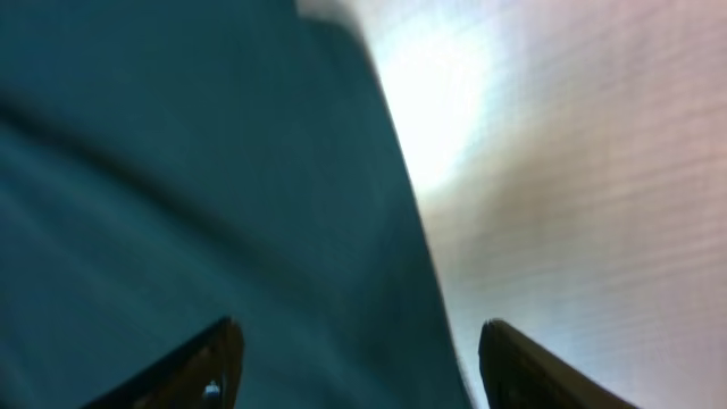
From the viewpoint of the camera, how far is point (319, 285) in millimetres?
209

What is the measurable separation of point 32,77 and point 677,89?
35.7 centimetres

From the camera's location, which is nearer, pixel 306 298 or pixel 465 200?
pixel 465 200

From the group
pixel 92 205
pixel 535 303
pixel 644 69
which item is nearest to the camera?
pixel 644 69

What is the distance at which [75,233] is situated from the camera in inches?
9.95

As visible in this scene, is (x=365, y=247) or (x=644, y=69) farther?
(x=365, y=247)

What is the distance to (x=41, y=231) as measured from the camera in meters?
0.26

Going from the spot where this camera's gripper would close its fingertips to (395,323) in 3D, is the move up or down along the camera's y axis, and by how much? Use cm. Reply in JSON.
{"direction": "down", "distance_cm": 3.1}

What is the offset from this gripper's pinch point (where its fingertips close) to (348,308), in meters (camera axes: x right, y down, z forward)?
(-0.007, 0.024, 0.112)

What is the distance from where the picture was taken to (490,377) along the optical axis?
8.7 centimetres

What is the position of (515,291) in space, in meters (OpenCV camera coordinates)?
(0.077, 0.044, 0.181)

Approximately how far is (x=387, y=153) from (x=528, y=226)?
0.08m

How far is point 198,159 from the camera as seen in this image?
21.6 centimetres

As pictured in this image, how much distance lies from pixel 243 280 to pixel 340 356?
0.07m

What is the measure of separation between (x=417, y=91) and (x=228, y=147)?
0.11 meters

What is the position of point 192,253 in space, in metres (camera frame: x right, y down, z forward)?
(-0.105, 0.032, 0.229)

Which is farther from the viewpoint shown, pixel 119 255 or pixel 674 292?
pixel 119 255

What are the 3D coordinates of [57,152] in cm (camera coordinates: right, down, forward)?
(-20.3, -3.4, 24.4)

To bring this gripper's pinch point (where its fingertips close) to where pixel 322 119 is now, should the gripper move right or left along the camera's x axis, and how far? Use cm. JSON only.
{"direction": "left", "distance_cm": 2.0}

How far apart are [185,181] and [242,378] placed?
0.13 m

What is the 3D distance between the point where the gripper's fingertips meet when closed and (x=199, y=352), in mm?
39

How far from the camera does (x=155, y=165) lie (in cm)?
22.5

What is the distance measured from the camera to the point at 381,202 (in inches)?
7.54

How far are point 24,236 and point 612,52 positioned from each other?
38.0 centimetres

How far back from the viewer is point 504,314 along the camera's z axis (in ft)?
0.60

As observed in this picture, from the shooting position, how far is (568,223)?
0.556 feet

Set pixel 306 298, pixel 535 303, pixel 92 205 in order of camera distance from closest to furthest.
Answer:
pixel 535 303
pixel 306 298
pixel 92 205
